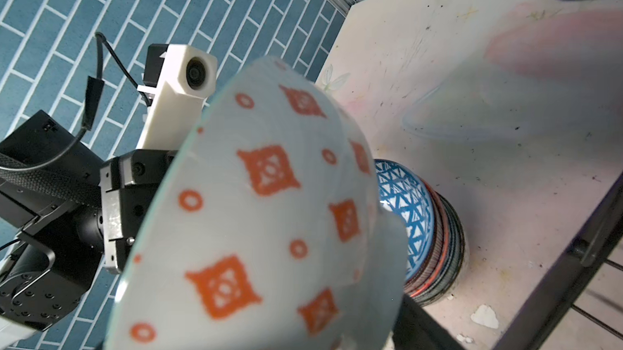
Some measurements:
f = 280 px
Input: how far is the blue-patterned bowl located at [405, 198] in front of gripper along the direction its pointing
Answer in cm.
Output: 12.4
Input: Sideways, where's the blue-patterned bowl compared to the fingertips, in cm?
Output: right 11.2
